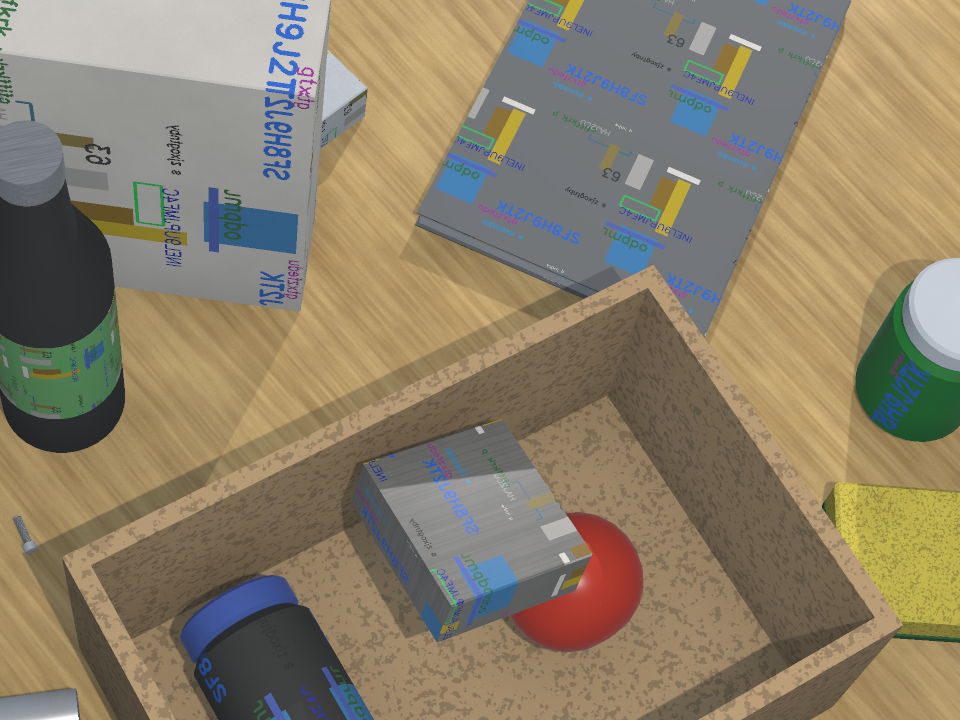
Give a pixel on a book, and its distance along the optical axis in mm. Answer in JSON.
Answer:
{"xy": [632, 139], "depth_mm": 1141}

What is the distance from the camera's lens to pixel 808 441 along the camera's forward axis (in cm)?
108.8

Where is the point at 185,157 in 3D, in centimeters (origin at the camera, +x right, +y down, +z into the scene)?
(-13.3, -9.2, 96.5)

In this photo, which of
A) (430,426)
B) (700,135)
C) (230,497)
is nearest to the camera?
(230,497)

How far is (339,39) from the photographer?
1.166 m

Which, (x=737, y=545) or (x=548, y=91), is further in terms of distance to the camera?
(x=548, y=91)

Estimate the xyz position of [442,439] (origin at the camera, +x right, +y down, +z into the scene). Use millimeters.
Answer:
(-17, 36, 965)

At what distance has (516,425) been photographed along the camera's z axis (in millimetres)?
1045

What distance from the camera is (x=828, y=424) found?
43.05 inches

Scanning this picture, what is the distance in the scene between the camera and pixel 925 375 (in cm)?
102.9

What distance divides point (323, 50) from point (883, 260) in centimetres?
36.2

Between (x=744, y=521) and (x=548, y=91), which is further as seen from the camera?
(x=548, y=91)

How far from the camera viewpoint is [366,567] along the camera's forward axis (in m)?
1.029

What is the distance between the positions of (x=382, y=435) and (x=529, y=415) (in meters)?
0.113

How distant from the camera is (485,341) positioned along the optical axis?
1.093 meters

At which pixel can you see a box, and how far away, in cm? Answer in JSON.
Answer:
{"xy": [470, 528], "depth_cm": 93.7}

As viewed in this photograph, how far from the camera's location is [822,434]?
1.091 meters

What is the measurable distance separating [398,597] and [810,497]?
0.689 feet
